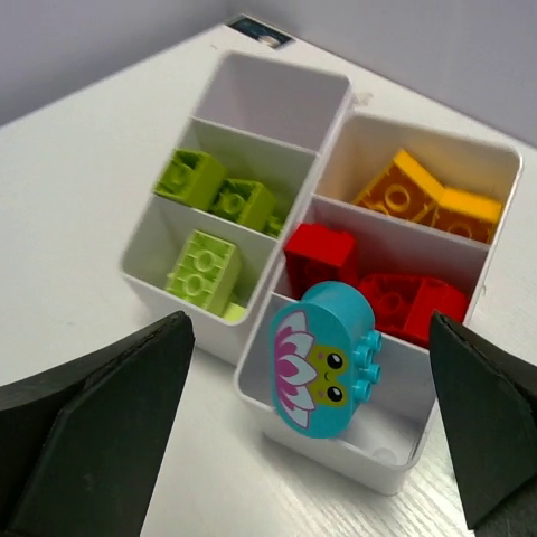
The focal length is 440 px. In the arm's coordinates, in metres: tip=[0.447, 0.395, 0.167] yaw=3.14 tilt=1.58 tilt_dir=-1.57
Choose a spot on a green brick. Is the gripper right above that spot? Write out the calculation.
Green brick: at (207, 269)
Going straight down, the gripper lands at: (317, 380)
Offset right in the image ≈ -0.073 m
Offset up in the image ≈ 0.095 m
Image right, in the arm's axes = (cos(yaw), sin(yaw)) = (cos(3.14), sin(3.14)) = (-1.000, 0.002)
Image up, in the arm's axes = (-sin(yaw), cos(yaw)) = (-0.002, -1.000)
Move = offset right · image right + offset up · image up = -0.073 · (-1.000, 0.002) + 0.095 · (-0.002, -1.000) = (0.073, -0.095) m
Goal = tip + move = (0.447, 0.395) + (0.073, -0.095) = (0.520, 0.300) m
Distance to move = √(0.073² + (-0.095)²) = 0.120 m
Lined up (within 0.02 m)? 0.120 ≥ 0.02, so no
